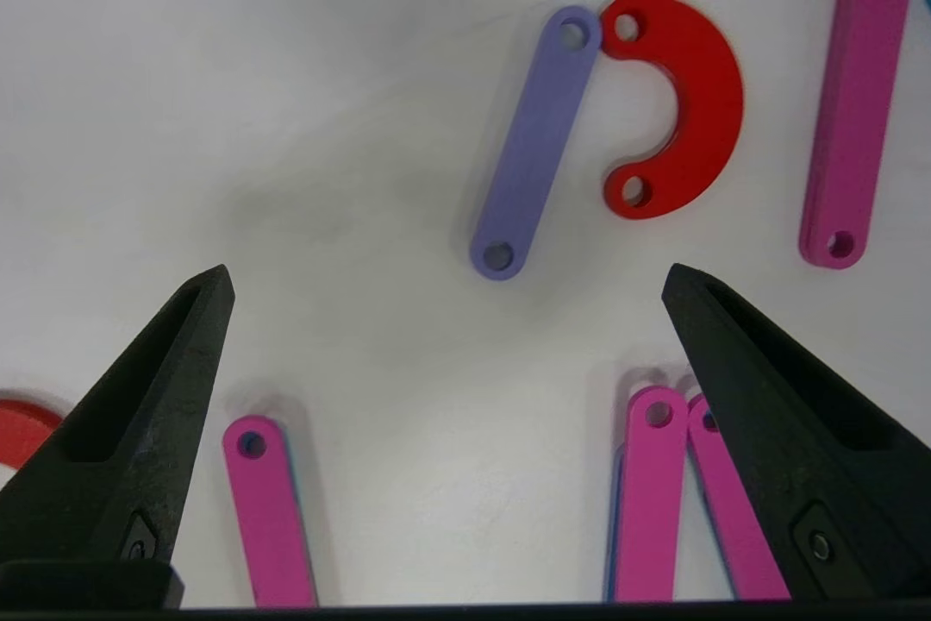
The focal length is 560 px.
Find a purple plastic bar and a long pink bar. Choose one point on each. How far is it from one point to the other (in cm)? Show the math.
Purple plastic bar: at (564, 61), depth: about 17.1 cm
Long pink bar: at (647, 518), depth: about 19.0 cm
Difference in the image plane: about 15.3 cm
Depth difference = 19.0 - 17.1 = 1.9 cm
Straight-line distance = sqrt(difference in the image plane^2 + depth difference^2) = sqrt(15.3^2 + 1.9^2) = 15.4 cm
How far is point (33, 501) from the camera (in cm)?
6.7
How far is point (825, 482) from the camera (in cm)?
7.3
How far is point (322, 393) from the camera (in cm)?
19.1
